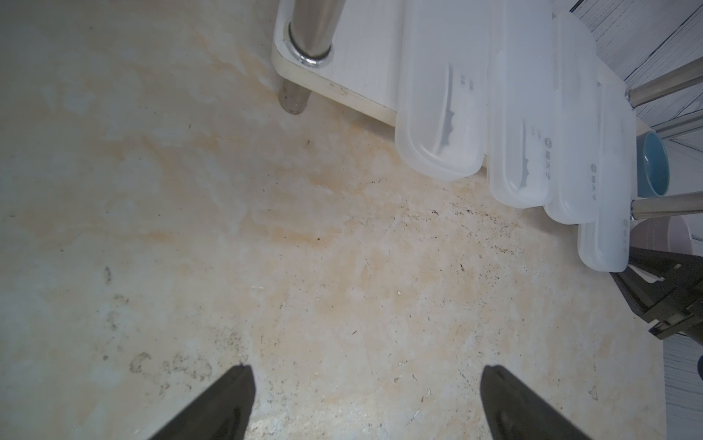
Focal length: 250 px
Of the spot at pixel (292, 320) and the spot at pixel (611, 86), the spot at pixel (611, 86) is higher.
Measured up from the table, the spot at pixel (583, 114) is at 79 millimetres.
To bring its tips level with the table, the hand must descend 119 millimetres.
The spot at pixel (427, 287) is 0 millimetres above the table.
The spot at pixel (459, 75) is 80 millimetres above the table.
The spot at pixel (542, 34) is 78 millimetres above the table.
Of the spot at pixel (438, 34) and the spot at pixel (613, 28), the spot at pixel (438, 34) is higher.
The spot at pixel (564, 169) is 81 millimetres above the table.
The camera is 209 millimetres above the table.
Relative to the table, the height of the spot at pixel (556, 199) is 77 millimetres.
